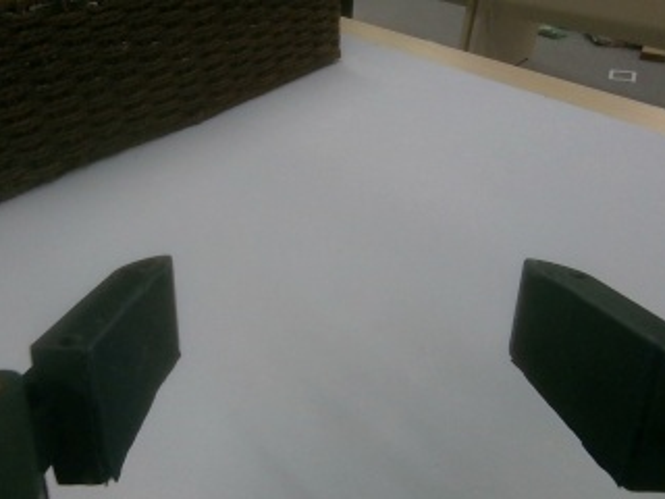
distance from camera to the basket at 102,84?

Roughly 317 mm from the viewpoint.

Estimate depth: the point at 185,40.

Roughly 346 mm.

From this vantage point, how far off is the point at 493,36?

Estimated at 1713 mm.

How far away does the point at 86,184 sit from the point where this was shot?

Approximately 322 mm.

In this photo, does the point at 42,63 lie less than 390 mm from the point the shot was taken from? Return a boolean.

True

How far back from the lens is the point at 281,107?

Roughly 405 mm from the viewpoint.

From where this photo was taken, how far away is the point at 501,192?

About 315 mm.

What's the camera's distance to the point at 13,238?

Depth: 280 mm.

